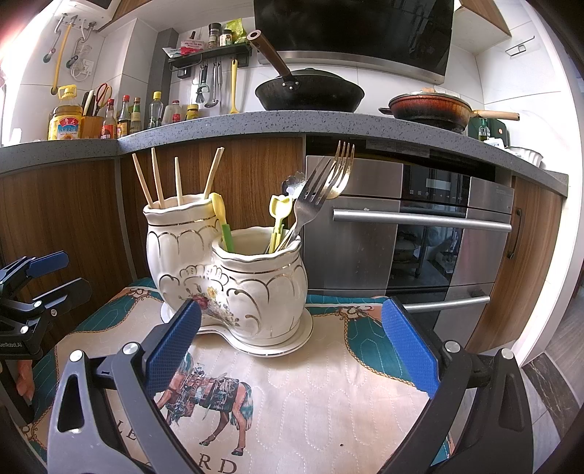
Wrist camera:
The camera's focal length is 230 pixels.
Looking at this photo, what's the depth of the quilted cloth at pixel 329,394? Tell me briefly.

That's 0.162 m.

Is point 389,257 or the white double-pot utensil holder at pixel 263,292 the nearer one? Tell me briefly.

The white double-pot utensil holder at pixel 263,292 sits closer.

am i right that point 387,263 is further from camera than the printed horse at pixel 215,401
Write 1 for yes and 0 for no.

1

